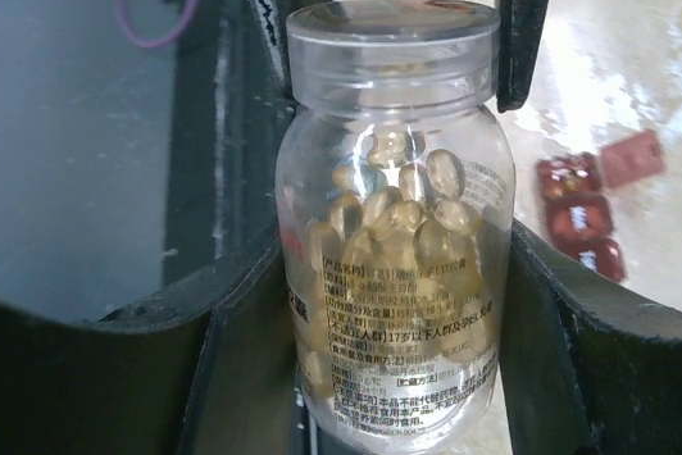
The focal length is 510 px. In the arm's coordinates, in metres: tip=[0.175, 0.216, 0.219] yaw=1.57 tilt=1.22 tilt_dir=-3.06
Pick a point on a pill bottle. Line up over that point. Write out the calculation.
Pill bottle: at (395, 163)
Going straight down, the gripper lands at: (398, 218)
Gap right in the picture: about 0.015 m
Gap up in the picture: about -0.005 m (measured in the arm's xy plane; from this camera angle, the point appears above the landing spot)
Picture right, in the arm's axes = (cos(yaw), sin(yaw)) = (cos(1.57), sin(1.57)) = (0.001, 1.000)
Picture up, in the arm's axes = (-sin(yaw), cos(yaw)) = (-1.000, 0.001)
Move = gap right * picture right + gap up * picture up = 0.015 * (0.001, 1.000) + (-0.005) * (-1.000, 0.001) = (0.005, 0.015) m
Target = tip + move = (0.175, 0.216) + (0.005, 0.015) = (0.180, 0.231) m
Length of the move = sqrt(0.005^2 + 0.015^2) = 0.016 m
Lined up to begin with (within 0.02 m)? 0.016 < 0.02, so yes
